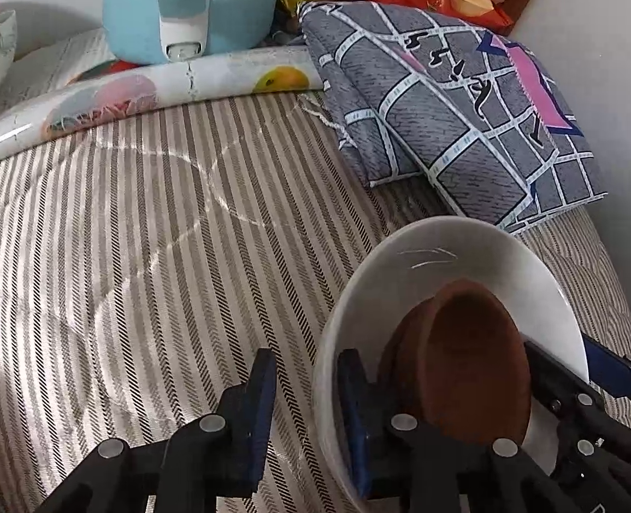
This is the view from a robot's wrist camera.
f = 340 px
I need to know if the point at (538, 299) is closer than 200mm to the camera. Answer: yes
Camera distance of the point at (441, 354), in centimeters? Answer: 11.4cm
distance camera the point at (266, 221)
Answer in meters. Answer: 0.171m
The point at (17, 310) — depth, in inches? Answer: 4.6in
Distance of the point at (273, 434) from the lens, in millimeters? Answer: 125mm
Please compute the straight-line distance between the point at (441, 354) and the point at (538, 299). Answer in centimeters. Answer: 5.8cm
